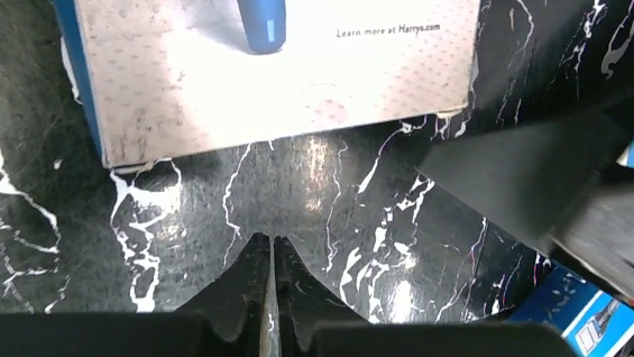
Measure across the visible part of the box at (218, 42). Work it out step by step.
True size ≈ 11.2 cm
Edges: (66, 42), (472, 42)
Apparent size = 472 - 66 = 406 px
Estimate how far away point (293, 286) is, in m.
0.097
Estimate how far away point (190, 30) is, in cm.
9.5
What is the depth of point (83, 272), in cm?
17.0
